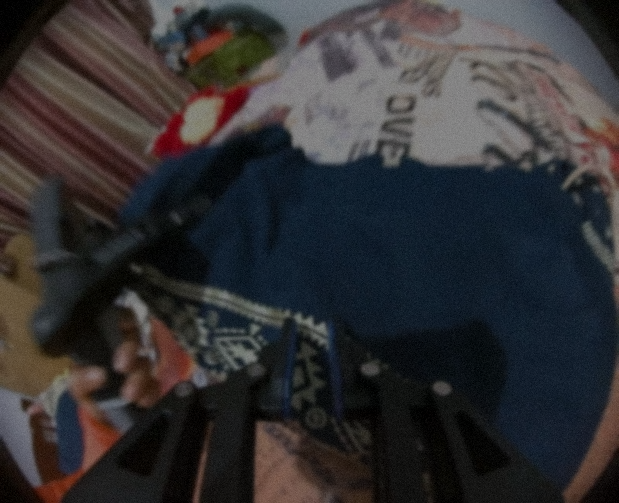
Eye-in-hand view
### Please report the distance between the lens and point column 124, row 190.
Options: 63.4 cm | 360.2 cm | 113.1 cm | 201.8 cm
113.1 cm

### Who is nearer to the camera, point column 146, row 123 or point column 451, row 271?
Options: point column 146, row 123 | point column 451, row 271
point column 451, row 271

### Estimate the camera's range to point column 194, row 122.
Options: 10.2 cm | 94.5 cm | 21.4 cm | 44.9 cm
44.9 cm

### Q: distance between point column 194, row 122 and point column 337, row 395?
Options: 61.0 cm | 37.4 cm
61.0 cm

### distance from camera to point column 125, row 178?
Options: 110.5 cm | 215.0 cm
110.5 cm

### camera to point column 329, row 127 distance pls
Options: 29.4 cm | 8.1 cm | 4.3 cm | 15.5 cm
29.4 cm

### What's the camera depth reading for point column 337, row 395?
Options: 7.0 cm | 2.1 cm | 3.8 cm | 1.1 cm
7.0 cm

